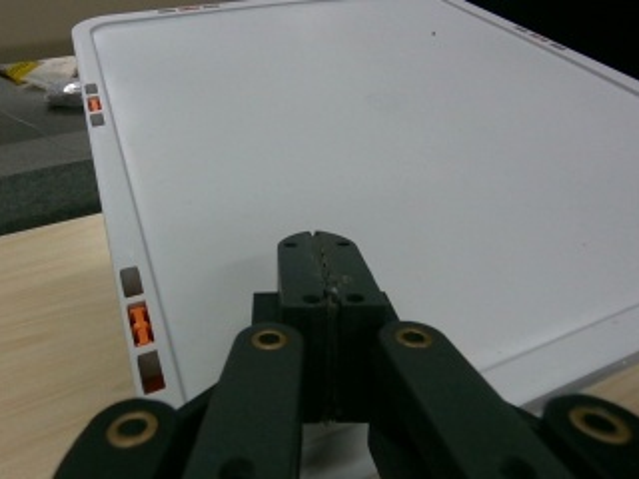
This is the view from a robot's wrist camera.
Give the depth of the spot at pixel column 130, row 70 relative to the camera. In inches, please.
7.6 inches

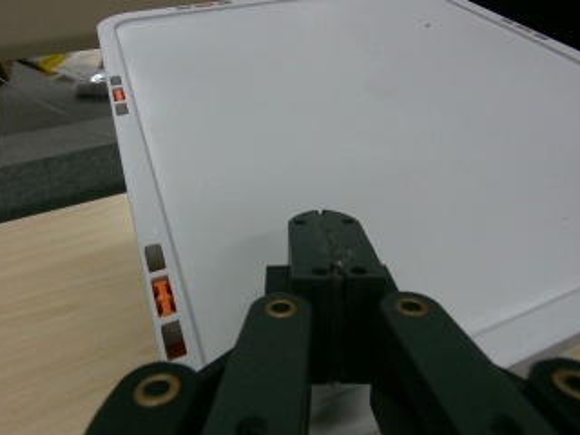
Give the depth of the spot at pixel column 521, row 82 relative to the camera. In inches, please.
7.6 inches

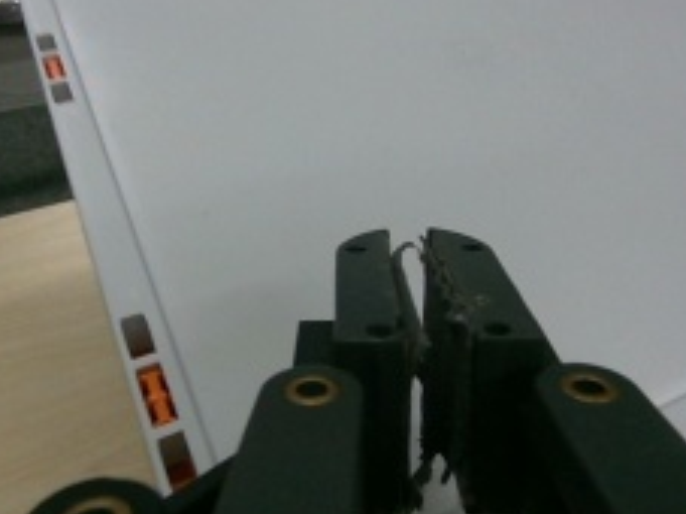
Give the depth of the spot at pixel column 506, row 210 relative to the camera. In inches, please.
6.1 inches

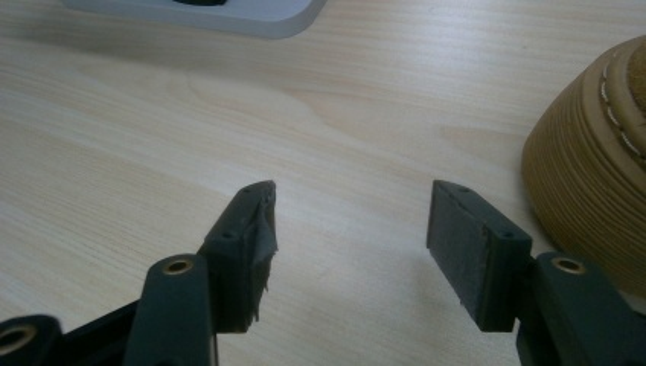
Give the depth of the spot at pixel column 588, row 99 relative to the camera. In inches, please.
4.0 inches

